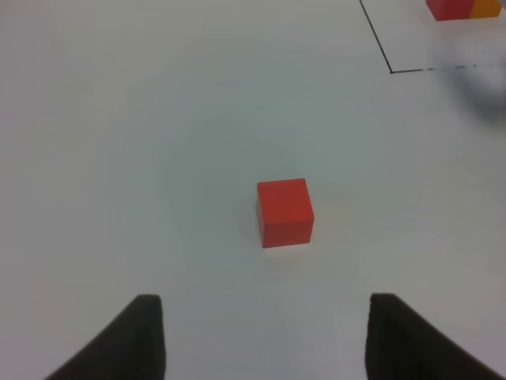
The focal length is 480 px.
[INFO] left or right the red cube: right
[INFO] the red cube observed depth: 35.2 centimeters
